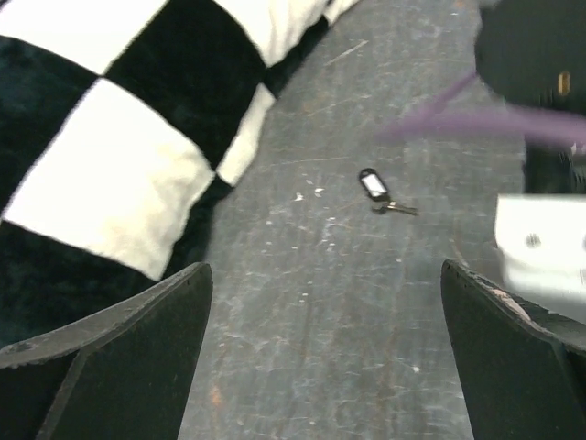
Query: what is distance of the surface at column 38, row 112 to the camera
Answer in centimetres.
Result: ~37.2cm
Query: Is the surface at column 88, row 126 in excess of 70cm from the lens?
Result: no
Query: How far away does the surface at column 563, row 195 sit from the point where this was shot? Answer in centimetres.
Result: ~20.0cm
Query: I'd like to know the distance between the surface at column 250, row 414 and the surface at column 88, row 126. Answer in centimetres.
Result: ~30.7cm
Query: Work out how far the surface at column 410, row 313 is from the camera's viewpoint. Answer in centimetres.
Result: ~37.0cm
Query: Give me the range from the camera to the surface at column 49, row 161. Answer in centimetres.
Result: ~36.0cm
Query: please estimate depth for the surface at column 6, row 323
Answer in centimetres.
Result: ~34.1cm
